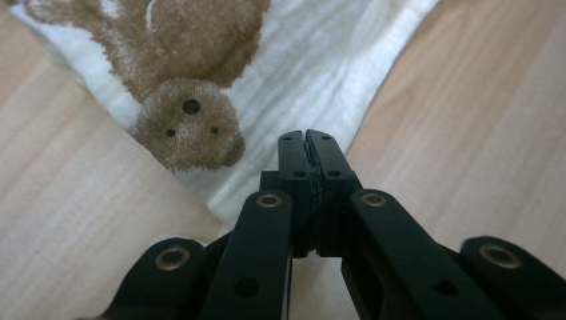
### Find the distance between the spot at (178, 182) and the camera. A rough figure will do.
0.10 meters

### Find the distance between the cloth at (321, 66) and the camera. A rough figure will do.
0.11 meters

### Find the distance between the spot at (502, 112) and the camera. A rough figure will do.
0.13 meters

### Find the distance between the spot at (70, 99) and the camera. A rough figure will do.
0.11 meters

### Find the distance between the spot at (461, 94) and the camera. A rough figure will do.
0.13 meters

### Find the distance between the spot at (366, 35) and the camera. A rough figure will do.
0.12 meters

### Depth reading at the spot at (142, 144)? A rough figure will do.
0.10 meters

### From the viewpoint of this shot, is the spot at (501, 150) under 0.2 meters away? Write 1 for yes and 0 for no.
1

